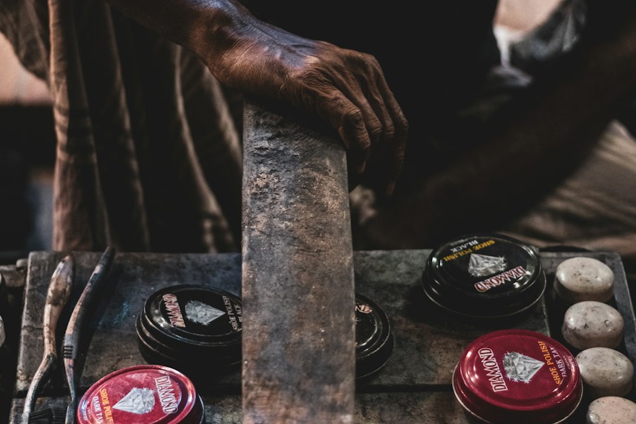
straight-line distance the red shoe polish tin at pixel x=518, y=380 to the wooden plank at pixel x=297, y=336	0.165 m
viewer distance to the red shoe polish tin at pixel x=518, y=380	1.077 m
